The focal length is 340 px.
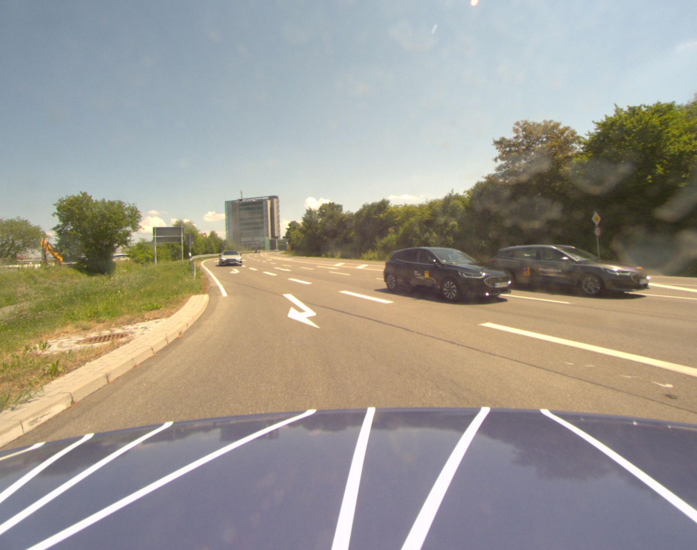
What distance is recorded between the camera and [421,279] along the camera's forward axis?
9.77 m

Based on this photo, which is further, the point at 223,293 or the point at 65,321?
the point at 223,293

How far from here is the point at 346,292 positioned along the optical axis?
12.2 meters

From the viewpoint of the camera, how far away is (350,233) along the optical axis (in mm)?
53498

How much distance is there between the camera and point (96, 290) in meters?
11.2

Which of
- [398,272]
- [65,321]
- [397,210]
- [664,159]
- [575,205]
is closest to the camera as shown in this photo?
[65,321]

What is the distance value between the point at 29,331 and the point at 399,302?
8133 mm

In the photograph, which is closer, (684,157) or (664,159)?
(684,157)

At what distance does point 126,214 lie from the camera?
34.0 m

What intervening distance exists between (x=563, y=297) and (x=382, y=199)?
124 ft

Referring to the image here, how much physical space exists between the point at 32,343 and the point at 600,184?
82.0 feet

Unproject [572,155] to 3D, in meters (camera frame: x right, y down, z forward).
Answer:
(15.65, -8.27, 21.65)

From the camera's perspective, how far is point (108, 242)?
113 feet

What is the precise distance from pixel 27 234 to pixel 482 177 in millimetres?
66526

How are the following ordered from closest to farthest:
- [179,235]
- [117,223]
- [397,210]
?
[179,235] → [117,223] → [397,210]

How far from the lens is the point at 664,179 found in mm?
16557

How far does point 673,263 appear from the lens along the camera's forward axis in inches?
643

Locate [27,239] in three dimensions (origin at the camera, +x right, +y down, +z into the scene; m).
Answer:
(-48.23, -5.76, 54.51)

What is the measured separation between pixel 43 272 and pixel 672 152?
132 ft

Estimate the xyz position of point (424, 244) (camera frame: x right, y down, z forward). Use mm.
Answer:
(8131, -3271, 34673)

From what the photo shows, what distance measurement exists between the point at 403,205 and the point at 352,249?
35.3 feet

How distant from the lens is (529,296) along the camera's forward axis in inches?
400

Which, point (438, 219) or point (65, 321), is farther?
point (438, 219)
